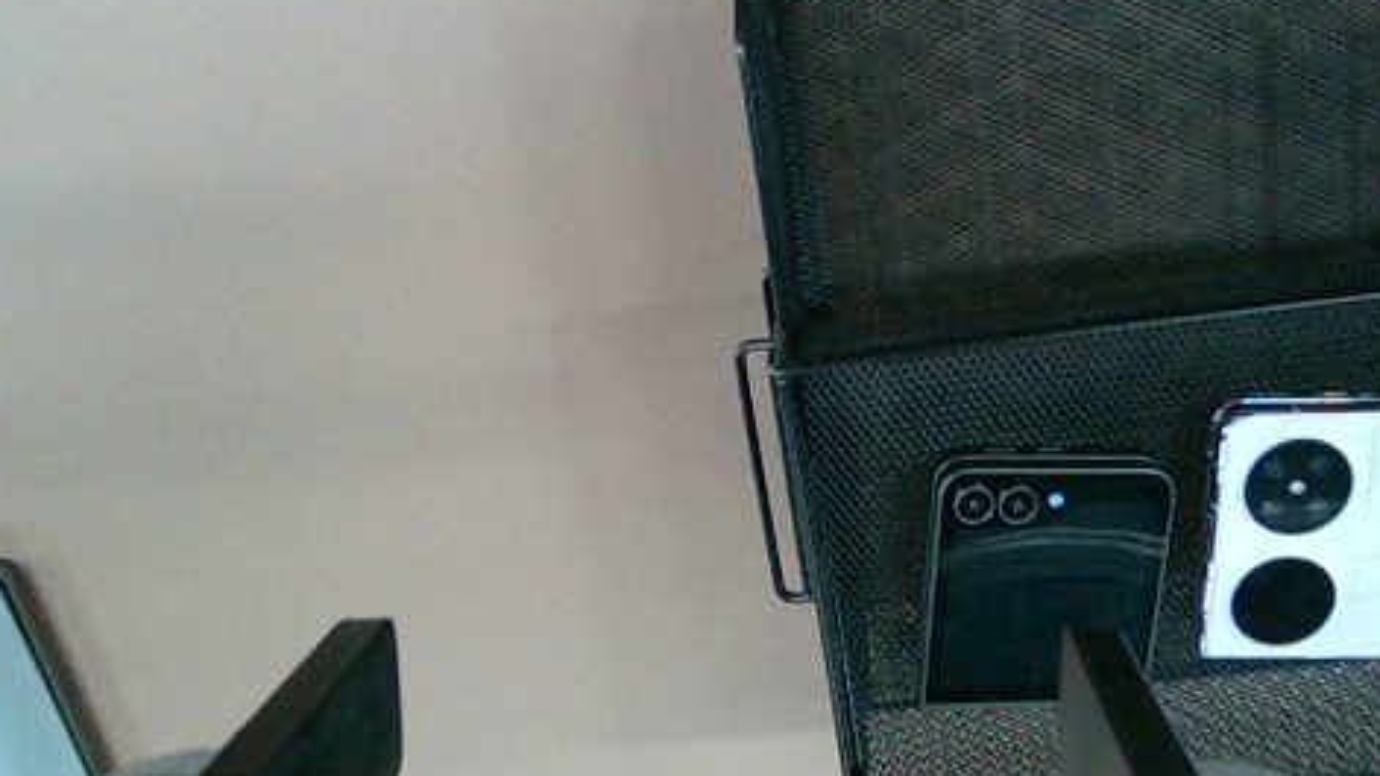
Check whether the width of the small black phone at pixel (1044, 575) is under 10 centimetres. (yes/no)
yes

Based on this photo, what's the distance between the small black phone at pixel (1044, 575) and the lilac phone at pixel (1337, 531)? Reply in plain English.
About 8.9 centimetres apart.

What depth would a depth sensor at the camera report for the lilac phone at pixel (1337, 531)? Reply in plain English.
About 33.9 centimetres.

